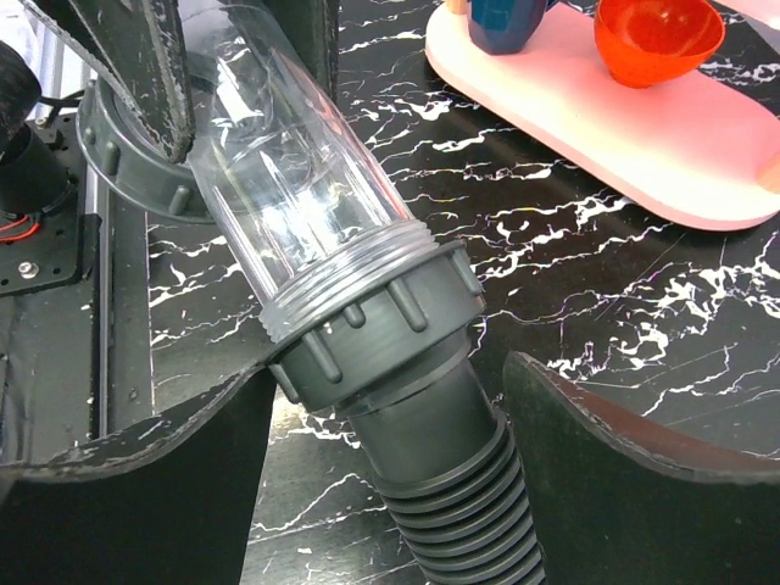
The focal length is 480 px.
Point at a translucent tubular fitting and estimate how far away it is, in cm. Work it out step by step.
Pixel: (310, 213)
Endpoints: (203, 197), (339, 114)
Apparent size = √((339 - 203)² + (197 - 114)²) = 159 px
Physical size ≈ 4.5 cm
Distance = focal length × physical size / apparent size = 480 × 4.5 / 159 = 13.6 cm
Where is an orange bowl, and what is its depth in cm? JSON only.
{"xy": [651, 42], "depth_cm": 45.6}
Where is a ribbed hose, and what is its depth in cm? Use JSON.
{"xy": [464, 523], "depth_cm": 13.5}
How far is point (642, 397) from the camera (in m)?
0.353
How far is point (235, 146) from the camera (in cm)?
12.6
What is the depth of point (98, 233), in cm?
41.9
